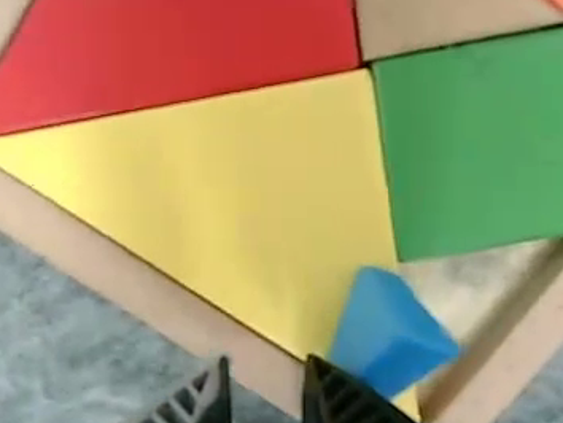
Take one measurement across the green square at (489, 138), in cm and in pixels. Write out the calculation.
True size ~ 3.5 cm
Edges: (477, 42), (504, 243)
Size in the image = sqrt((504 - 477)**2 + (243 - 42)**2) = 203 px
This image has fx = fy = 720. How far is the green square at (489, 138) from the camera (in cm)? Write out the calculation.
Distance = focal length * true size / size in the image = 720 * 3.5 / 203 = 12.4 cm
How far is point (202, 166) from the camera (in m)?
0.122
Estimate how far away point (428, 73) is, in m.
0.119
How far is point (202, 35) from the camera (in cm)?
11.5
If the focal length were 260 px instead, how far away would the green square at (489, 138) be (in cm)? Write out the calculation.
Distance = focal length * true size / size in the image = 260 * 3.5 / 203 = 4.5 cm
